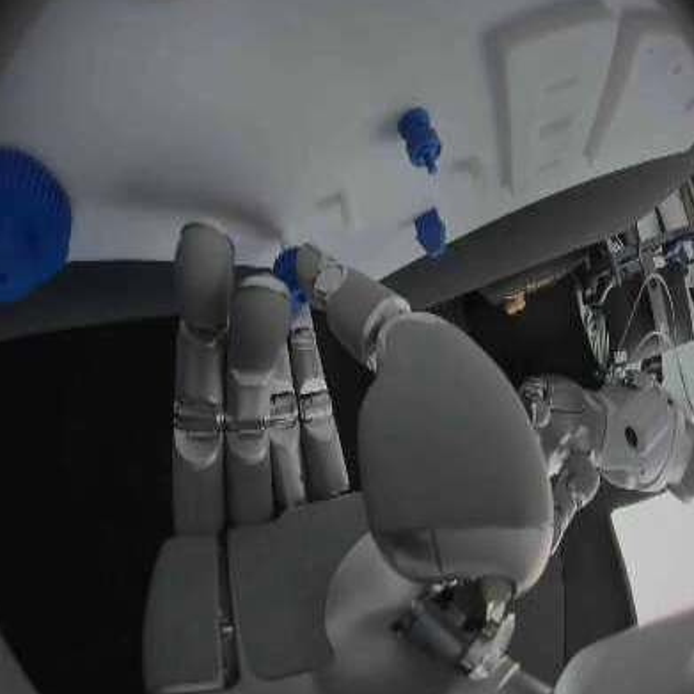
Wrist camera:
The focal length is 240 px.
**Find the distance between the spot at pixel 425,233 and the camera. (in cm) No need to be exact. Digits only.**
15

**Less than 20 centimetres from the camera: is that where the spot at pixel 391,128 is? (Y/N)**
Y.

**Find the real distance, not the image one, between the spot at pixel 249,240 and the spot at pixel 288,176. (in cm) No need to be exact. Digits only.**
5

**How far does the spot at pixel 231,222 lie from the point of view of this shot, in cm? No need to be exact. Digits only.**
11

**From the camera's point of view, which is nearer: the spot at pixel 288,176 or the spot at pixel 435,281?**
spot at pixel 288,176

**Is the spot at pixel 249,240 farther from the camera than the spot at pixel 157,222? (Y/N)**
Y.

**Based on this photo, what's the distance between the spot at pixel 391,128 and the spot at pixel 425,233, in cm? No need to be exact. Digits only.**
8

